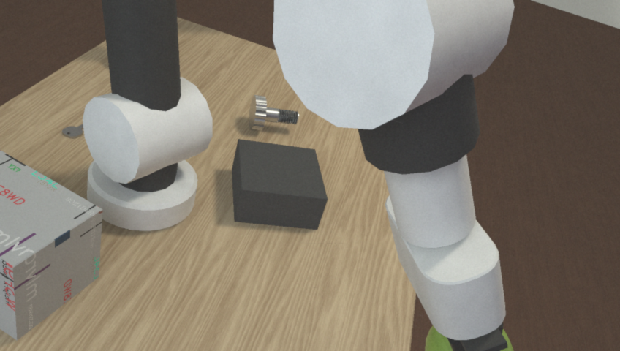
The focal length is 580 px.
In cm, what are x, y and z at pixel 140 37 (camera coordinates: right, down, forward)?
(-14.8, -12.0, 50.5)

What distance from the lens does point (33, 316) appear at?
0.461 m

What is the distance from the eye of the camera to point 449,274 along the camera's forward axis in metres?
0.326

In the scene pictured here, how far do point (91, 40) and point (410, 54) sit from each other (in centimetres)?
235.2

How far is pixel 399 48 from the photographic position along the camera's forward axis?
241 mm

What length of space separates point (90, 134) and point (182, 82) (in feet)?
0.334

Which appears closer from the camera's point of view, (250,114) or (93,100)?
(93,100)

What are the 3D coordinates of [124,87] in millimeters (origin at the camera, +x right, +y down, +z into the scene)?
(-169, -80, 527)

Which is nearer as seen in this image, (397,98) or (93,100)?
(397,98)

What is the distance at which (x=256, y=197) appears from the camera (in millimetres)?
617

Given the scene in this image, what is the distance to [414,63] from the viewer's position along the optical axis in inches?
9.43

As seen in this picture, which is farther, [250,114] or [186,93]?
[250,114]

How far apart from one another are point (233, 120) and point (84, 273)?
0.356 m

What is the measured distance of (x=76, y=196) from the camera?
48.4 centimetres

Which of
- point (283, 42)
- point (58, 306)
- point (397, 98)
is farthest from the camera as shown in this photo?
point (58, 306)

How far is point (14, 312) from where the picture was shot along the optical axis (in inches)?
17.23

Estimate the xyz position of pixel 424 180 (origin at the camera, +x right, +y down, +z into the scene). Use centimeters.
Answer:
(6.2, 0.3, 31.4)

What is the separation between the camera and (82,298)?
503 mm

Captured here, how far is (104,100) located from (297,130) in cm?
34.5

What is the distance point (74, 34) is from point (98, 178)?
2.005 metres

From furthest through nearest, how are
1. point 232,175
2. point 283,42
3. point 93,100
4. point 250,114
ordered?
point 250,114, point 232,175, point 93,100, point 283,42

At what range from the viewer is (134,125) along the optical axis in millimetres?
517

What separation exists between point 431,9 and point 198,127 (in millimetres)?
378
